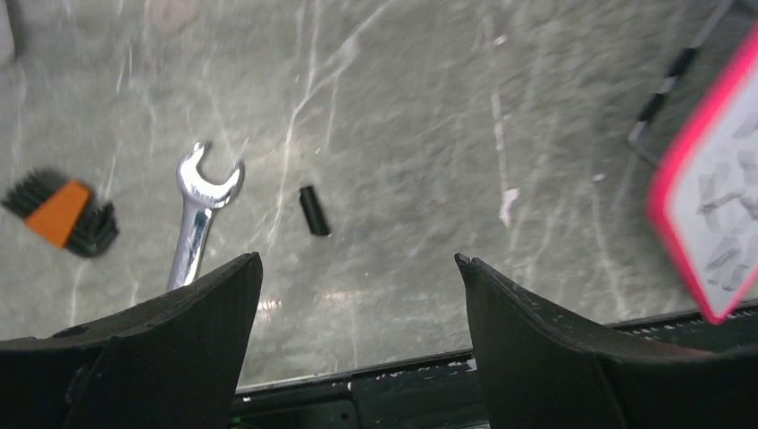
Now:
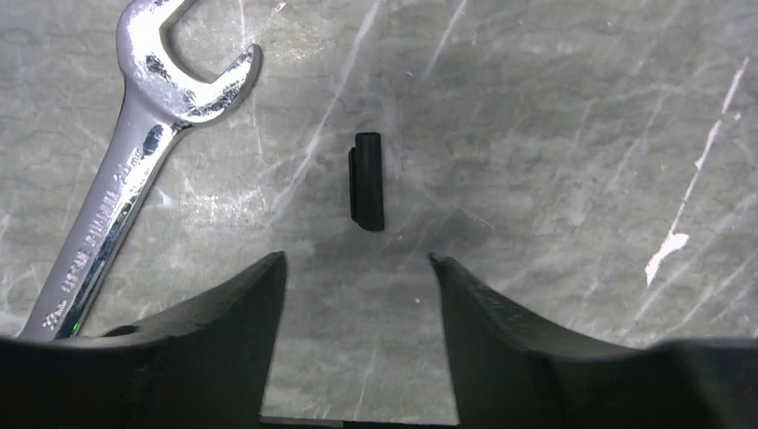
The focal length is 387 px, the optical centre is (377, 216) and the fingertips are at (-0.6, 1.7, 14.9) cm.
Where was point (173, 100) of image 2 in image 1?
[206, 199]
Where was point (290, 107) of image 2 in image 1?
[263, 186]
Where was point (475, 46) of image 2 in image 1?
[346, 127]
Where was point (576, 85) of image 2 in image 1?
[407, 129]
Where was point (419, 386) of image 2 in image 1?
[389, 332]
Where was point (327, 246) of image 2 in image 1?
[303, 254]
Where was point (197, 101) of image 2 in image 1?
[217, 196]
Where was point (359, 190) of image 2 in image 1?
[309, 216]
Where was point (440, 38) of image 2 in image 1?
[327, 130]
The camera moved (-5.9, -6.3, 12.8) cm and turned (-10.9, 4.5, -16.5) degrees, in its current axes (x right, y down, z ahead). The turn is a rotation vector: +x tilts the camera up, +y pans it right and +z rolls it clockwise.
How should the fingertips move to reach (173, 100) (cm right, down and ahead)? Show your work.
Match in image 1: (206, 199)
Lens distortion: small
With the camera's turn undone = (206, 199) rotated by (10.9, -4.5, 16.5) degrees = (185, 65)
Shift in y = 65 - 100 = -35 px
Pixels from centre = 65 - 216 = -151 px
Depth = (focal length * move down - pixels from centre * move ahead) / shift = (387 * (-6.3) - (-151) * 12.8) / (-35) = (-2438.1 - (-1932.8)) / (-35) = -505.3 / (-35) = 14.4 cm
Right of the camera = (x - centre x) * depth / focal length = (173 - 377) * 14.4 / 387 = -7.6 cm
Down from the camera = (y - centre y) * depth / focal length = (100 - 216) * 14.4 / 387 = -4.3 cm
Offset = (right, down, depth) - fingertips = (-7.6, -4.3, 14.4) - (-0.6, 1.7, 14.9) = (-7.0, -6.0, -0.5) cm
Between the fingers? no
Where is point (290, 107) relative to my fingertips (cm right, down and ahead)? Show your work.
Match in image 1: (263, 186)
Lens distortion: small
With the camera's turn undone = (263, 186) rotated by (10.9, -4.5, 16.5) degrees = (249, 71)
Shift in x = 249 - 290 = -41 px
Pixels from centre = 249 - 377 = -128 px
Depth = (focal length * move right - pixels from centre * move ahead) / shift = (387 * (-5.9) - (-128) * 12.8) / (-41) = (-2283.3 - (-1638.4)) / (-41) = -644.9 / (-41) = 15.7 cm
Right of the camera = (x - centre x) * depth / focal length = (290 - 377) * 15.7 / 387 = -3.5 cm
Down from the camera = (y - centre y) * depth / focal length = (107 - 216) * 15.7 / 387 = -4.4 cm
Offset = (right, down, depth) - fingertips = (-3.5, -4.4, 15.7) - (-0.6, 1.7, 14.9) = (-2.9, -6.1, 0.8) cm
Between the fingers? no
